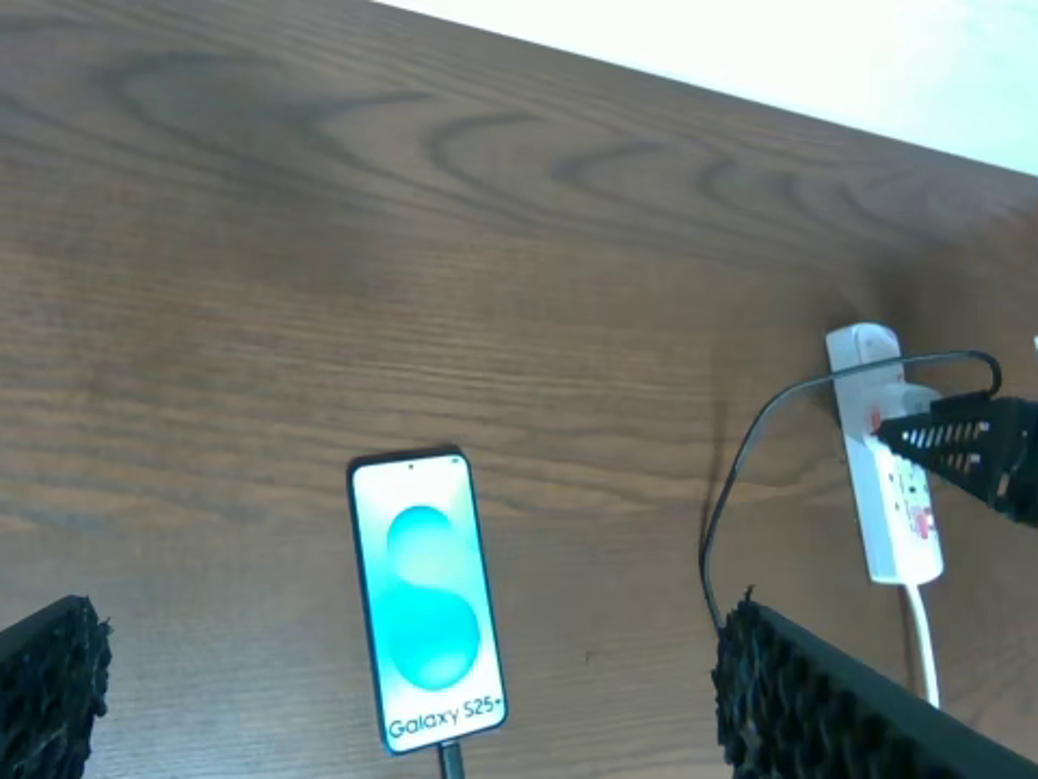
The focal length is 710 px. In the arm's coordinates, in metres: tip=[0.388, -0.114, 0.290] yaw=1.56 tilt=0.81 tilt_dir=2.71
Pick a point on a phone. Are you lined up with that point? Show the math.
Phone: at (420, 550)
Spot straight below the gripper: (184, 596)
Offset right in the image ~ 0.126 m
Offset up in the image ~ 0.026 m
Image right, in the arm's axes = (cos(yaw), sin(yaw)) = (cos(1.56), sin(1.56)) = (0.011, 1.000)
Image up, in the arm's axes = (-sin(yaw), cos(yaw)) = (-1.000, 0.011)
Move = offset right * image right + offset up * image up = 0.126 * (0.011, 1.000) + 0.026 * (-1.000, 0.011) = (-0.025, 0.126) m
New position = tip + move = (0.388, -0.114) + (-0.025, 0.126) = (0.363, 0.012) m
Distance to move = sqrt((-0.025)**2 + 0.126**2) = 0.128 m
Lined up (within 0.02 m)? 0.128 >= 0.02, so no
